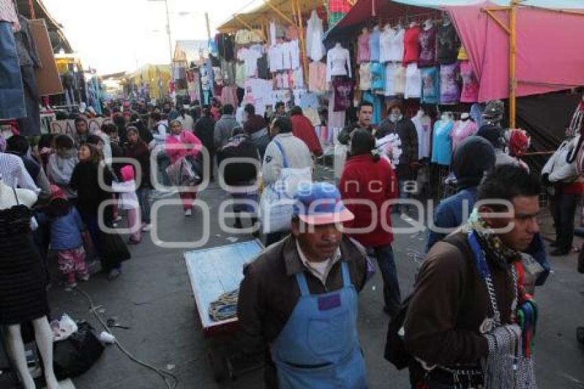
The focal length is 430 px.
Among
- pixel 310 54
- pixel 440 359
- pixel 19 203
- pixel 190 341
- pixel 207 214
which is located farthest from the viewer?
pixel 310 54

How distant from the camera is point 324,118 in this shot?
12555mm

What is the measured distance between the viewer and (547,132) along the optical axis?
24.8ft

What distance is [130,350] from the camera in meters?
4.43

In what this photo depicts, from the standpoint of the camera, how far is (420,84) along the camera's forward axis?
8336mm

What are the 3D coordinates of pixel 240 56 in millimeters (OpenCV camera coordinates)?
(-1841, -4954, 15594)

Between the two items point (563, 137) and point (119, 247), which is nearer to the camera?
point (119, 247)

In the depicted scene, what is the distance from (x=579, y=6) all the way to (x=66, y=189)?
9396 millimetres

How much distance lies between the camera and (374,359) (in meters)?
4.03

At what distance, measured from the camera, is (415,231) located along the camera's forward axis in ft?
24.0

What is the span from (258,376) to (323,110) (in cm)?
961

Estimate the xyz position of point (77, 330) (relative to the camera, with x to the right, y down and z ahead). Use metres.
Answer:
(-2.11, 1.34, 4.27)

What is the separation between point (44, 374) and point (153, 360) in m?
0.93

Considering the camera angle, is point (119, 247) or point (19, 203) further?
point (119, 247)

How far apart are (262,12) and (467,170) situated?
39.0 feet

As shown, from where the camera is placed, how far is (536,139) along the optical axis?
25.0 ft

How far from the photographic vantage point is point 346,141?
771 centimetres

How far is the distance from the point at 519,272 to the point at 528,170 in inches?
18.7

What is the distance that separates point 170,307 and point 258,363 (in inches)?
68.3

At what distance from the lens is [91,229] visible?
6.21 m

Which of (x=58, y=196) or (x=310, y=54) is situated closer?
(x=58, y=196)

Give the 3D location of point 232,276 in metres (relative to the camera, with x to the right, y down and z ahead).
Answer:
(-0.64, 0.89, 4.70)

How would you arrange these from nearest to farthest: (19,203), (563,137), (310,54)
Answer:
(19,203), (563,137), (310,54)
